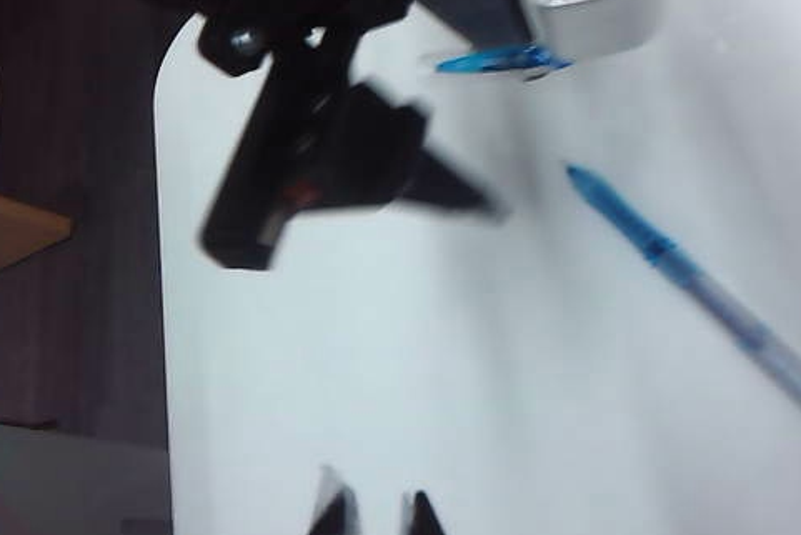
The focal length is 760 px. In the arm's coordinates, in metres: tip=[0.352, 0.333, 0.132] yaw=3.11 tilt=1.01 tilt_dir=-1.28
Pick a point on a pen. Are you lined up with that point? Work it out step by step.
Pen: at (760, 345)
Spot straight below the gripper: (660, 520)
Offset right in the image: about 0.035 m
Offset up in the image: about 0.051 m
Image right, in the arm's axes = (cos(yaw), sin(yaw)) = (cos(3.11), sin(3.11)) = (-1.000, 0.032)
Image up, in the arm's axes = (-sin(yaw), cos(yaw)) = (-0.032, -1.000)
Move = offset right * image right + offset up * image up = 0.035 * (-1.000, 0.032) + 0.051 * (-0.032, -1.000) = (-0.037, -0.050) m
Target = tip + move = (0.352, 0.333) + (-0.037, -0.050) = (0.315, 0.283) m
Length of the move = sqrt((-0.037)^2 + (-0.050)^2) = 0.062 m
Lined up (within 0.02 m)? 0.062 >= 0.02, so no
